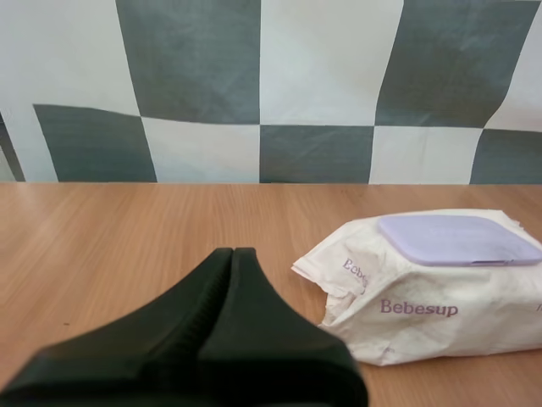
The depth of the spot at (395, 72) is 40.5 cm.
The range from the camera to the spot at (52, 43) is 37.1 cm.
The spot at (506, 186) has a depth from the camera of 49.2 cm.
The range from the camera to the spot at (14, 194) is 41.3 cm.
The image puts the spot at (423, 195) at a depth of 45.4 cm.
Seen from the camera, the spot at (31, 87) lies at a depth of 39.6 cm.
